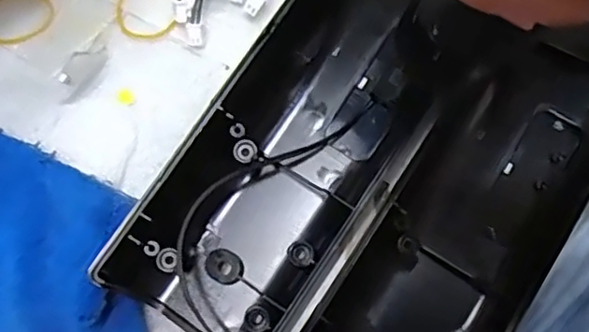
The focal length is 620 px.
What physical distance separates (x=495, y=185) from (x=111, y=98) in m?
0.165

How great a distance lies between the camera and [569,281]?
429mm

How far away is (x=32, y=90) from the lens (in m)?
0.262

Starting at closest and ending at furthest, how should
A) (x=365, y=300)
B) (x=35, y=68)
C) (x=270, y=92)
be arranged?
(x=365, y=300)
(x=35, y=68)
(x=270, y=92)

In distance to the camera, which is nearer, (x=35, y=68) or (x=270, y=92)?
(x=35, y=68)

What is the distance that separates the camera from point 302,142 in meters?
0.253

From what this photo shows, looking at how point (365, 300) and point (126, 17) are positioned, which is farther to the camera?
point (126, 17)

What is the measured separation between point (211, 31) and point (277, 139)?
61 millimetres

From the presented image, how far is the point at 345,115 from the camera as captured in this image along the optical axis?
25.8 cm

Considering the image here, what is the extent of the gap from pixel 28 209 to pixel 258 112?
0.117 m

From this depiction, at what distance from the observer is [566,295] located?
425mm

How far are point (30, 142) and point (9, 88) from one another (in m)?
0.028

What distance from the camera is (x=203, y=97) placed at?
0.268m

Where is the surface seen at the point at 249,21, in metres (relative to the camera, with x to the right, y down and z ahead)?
(-0.020, -0.064, 0.275)

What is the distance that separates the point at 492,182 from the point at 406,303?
0.201ft

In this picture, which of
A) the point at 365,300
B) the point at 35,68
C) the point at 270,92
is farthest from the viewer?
the point at 270,92

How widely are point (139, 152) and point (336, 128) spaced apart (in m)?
0.082

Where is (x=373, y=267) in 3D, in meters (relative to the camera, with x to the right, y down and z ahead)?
(0.031, 0.040, 0.244)

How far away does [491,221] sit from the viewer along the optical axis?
25.0cm

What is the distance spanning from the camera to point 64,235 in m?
0.245

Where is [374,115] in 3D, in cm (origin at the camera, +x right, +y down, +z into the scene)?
(3.3, -2.1, 25.8)

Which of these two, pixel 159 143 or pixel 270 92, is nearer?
pixel 159 143

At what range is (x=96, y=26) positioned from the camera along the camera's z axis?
27.3 cm
